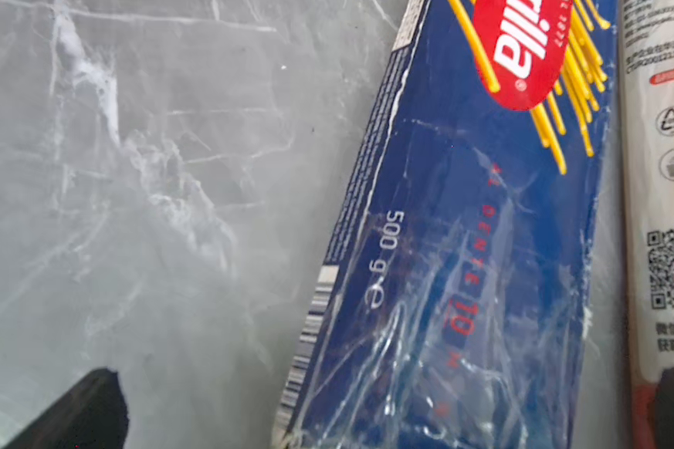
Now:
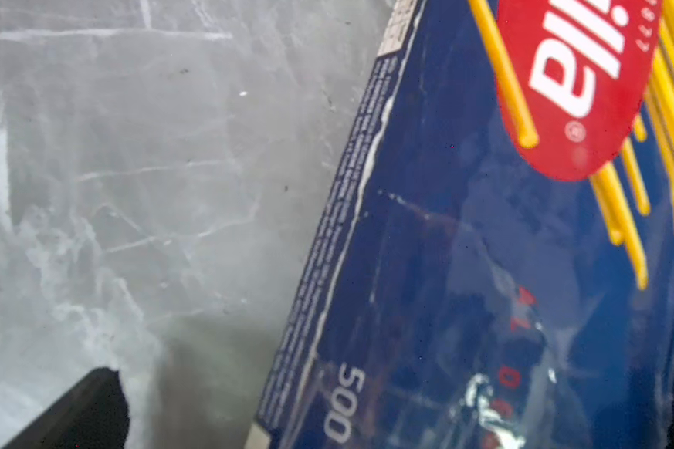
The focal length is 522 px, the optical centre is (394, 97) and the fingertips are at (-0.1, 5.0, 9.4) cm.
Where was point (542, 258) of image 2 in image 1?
[505, 151]
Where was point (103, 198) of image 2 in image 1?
[184, 127]
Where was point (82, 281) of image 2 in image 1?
[170, 180]
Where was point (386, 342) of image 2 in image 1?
[416, 196]
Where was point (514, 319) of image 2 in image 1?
[490, 180]
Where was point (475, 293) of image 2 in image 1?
[468, 167]
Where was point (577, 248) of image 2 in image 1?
[524, 147]
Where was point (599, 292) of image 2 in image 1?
[536, 170]
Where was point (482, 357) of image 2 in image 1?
[473, 199]
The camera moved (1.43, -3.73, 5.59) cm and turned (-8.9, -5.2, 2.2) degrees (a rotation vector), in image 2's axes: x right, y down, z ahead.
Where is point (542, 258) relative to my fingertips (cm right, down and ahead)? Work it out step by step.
Match in image 1: (505, 151)
Lens distortion: small
With the camera's turn undone = (505, 151) rotated by (8.9, 5.2, -2.2) degrees = (556, 65)
Disparity in y = 65 - 258 = -193 px
Pixels from centre = 65 - 97 = -32 px
Depth = (focal length * move down - pixels from centre * move ahead) / disparity = (522 * (-3.73) - (-32) * 5.59) / (-193) = (-1947.06 - (-178.88)) / (-193) = -1768.18 / (-193) = 9.2 cm
Right of the camera = (x - centre x) * depth / focal length = (542 - 394) * 9.2 / 522 = 2.6 cm
Down from the camera = (y - centre y) * depth / focal length = (258 - 97) * 9.2 / 522 = 2.8 cm
Offset = (right, down, depth) - fingertips = (2.6, 2.8, 9.2) - (-0.1, 5.0, 9.4) = (2.7, -2.2, -0.2) cm
Between the fingers? no
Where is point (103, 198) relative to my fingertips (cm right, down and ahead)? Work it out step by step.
Match in image 1: (184, 127)
Lens distortion: small
With the camera's turn undone = (184, 127) rotated by (8.9, 5.2, -2.2) degrees = (237, 53)
Disparity in y = 53 - 198 = -145 px
Pixels from centre = 53 - 97 = -44 px
Depth = (focal length * move down - pixels from centre * move ahead) / disparity = (522 * (-3.73) - (-44) * 5.59) / (-145) = (-1947.06 - (-245.96)) / (-145) = -1701.1 / (-145) = 11.7 cm
Right of the camera ≈ -6.5 cm
Down from the camera ≈ 2.1 cm
Offset = (right, down, depth) - fingertips = (-6.5, 2.1, 11.7) - (-0.1, 5.0, 9.4) = (-6.4, -2.9, 2.3) cm
Between the fingers? no
